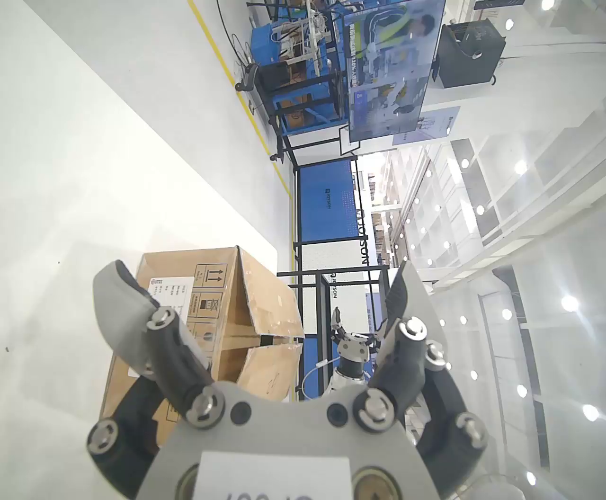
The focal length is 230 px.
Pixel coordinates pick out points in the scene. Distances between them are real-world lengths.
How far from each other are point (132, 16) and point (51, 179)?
1544 mm

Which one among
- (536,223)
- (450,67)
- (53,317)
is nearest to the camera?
(53,317)

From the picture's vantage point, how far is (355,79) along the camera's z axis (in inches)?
83.61

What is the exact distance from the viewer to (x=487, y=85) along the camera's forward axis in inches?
101.09

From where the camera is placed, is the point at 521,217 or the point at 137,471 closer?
the point at 137,471

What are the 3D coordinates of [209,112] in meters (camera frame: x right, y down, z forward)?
(-0.619, -1.089, 1.712)

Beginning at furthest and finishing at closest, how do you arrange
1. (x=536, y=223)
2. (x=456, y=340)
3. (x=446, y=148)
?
(x=456, y=340) > (x=446, y=148) > (x=536, y=223)

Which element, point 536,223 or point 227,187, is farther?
point 536,223

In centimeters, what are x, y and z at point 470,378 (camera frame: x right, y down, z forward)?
(432.6, 295.8, 513.2)

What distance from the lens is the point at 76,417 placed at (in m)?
0.230

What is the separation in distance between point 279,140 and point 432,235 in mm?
4479

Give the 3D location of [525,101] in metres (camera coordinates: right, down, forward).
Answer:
(2.989, -1.930, 2.556)

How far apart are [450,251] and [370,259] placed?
298.9 cm

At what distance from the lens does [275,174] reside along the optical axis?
3.080m

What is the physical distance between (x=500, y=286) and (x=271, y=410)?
21.244ft

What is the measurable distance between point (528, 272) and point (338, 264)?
384.2cm

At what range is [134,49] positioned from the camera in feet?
3.541

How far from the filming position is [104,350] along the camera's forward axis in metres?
0.276

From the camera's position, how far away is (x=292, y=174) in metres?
3.906

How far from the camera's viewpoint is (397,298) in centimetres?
10.9

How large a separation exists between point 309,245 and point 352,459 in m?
3.586

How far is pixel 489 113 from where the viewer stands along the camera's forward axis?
9.156ft

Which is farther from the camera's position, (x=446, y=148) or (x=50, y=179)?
(x=446, y=148)
